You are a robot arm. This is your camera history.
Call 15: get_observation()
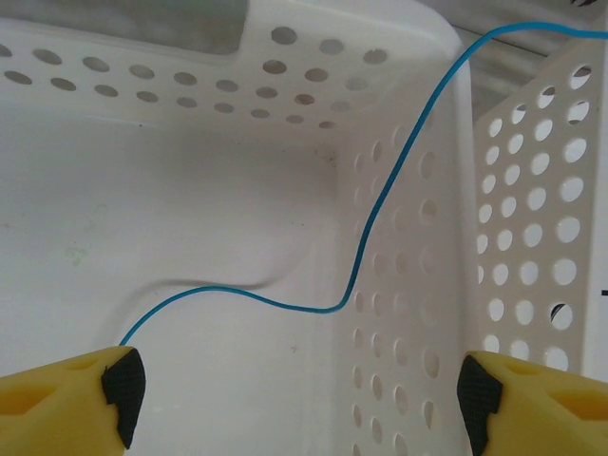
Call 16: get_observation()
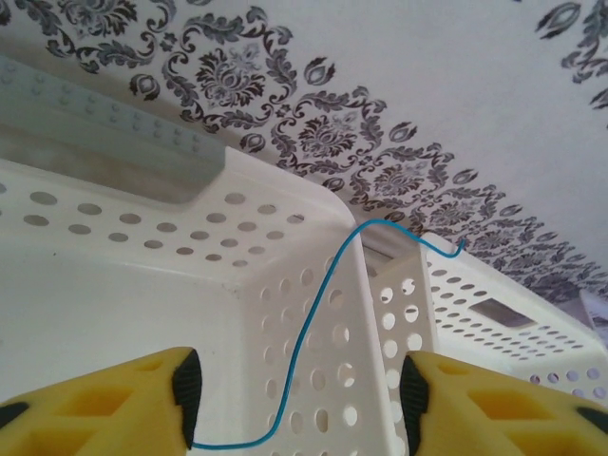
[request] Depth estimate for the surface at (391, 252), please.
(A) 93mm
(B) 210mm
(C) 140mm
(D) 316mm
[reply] (B) 210mm
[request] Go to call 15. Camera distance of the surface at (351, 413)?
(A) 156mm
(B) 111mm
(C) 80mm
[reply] (A) 156mm
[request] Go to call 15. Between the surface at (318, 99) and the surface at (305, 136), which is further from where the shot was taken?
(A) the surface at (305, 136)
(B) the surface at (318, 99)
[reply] (A) the surface at (305, 136)
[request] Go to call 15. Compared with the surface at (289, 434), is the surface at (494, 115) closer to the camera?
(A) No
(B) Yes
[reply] (A) No
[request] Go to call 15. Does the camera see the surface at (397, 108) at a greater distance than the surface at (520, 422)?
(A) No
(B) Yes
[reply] (B) Yes
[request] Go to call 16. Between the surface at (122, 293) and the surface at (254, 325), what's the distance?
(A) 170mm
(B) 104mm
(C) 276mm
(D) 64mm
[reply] (D) 64mm
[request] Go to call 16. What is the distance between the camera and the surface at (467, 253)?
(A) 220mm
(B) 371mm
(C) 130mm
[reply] (A) 220mm
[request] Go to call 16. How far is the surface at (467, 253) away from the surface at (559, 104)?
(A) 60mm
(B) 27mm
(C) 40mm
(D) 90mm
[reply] (D) 90mm
